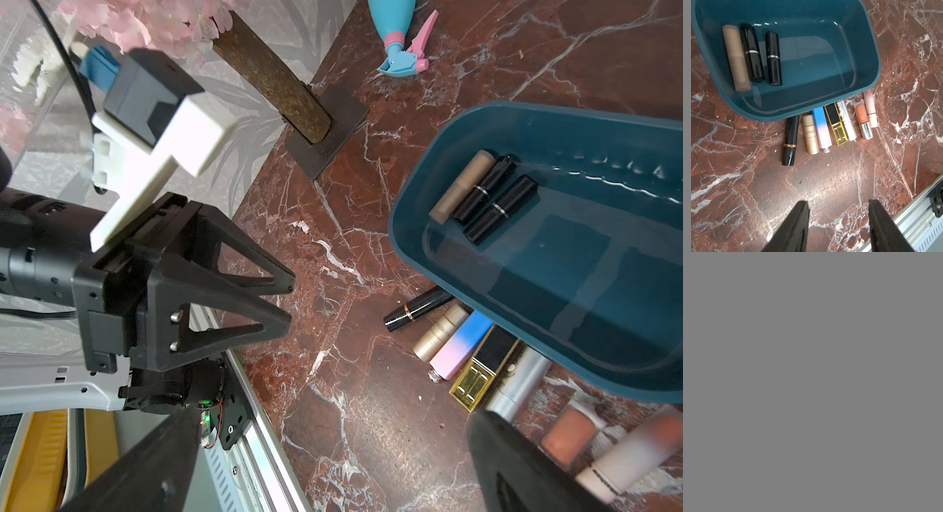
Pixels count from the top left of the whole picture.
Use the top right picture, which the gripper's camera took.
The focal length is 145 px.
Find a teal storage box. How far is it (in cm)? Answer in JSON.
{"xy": [875, 70], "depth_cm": 27.0}
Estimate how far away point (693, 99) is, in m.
0.198
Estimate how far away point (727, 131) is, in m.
0.213
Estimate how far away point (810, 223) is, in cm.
25.8
